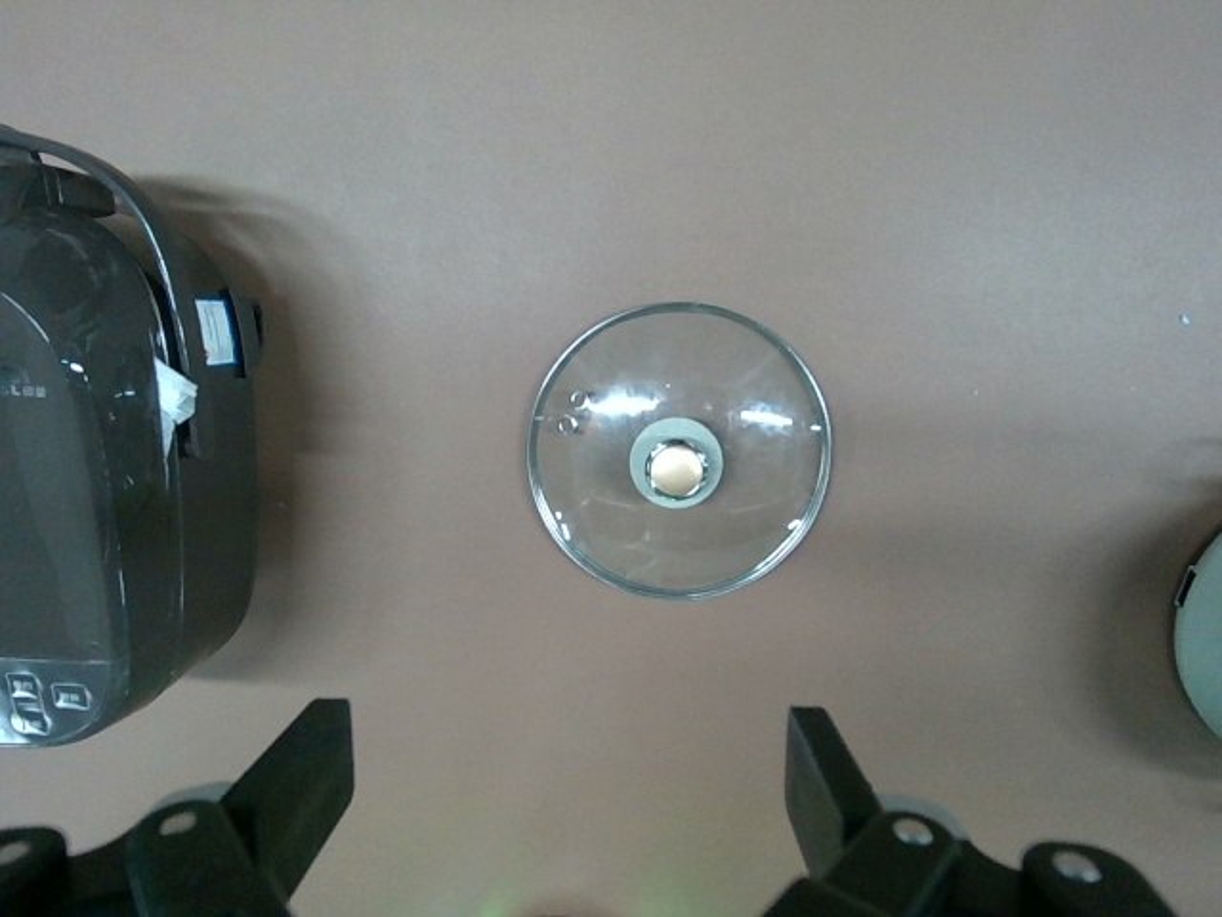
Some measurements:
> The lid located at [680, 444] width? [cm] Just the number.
24.2
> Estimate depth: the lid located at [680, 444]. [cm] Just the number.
54.8
